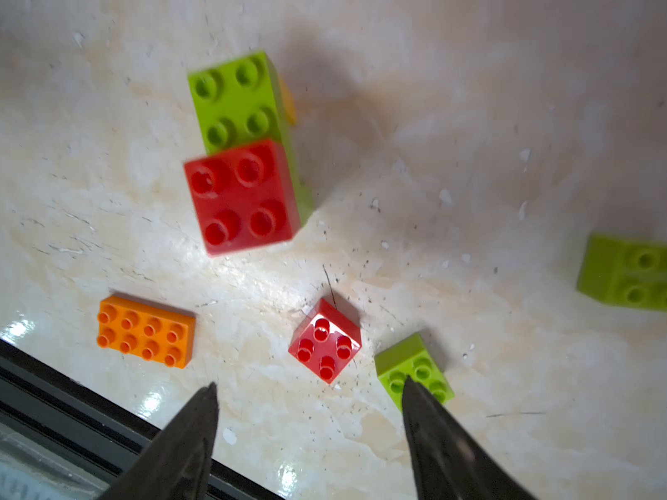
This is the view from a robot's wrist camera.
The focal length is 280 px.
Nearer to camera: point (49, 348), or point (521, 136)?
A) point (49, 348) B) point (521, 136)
B
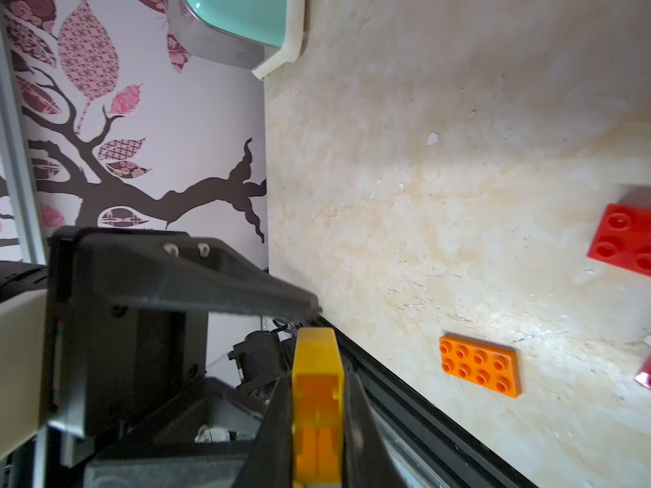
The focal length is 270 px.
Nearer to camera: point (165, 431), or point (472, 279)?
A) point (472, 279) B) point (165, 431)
B
